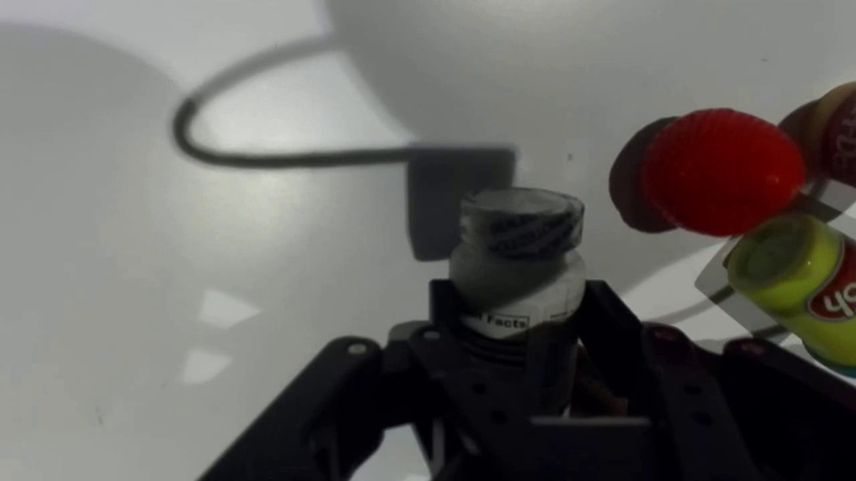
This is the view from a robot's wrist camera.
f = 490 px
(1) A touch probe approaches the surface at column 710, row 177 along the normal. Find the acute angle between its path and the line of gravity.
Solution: 38°
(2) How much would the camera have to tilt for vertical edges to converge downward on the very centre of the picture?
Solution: 21°
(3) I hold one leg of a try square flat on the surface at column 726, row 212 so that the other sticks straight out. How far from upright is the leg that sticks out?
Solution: 32°
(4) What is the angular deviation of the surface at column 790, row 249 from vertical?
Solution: 6°
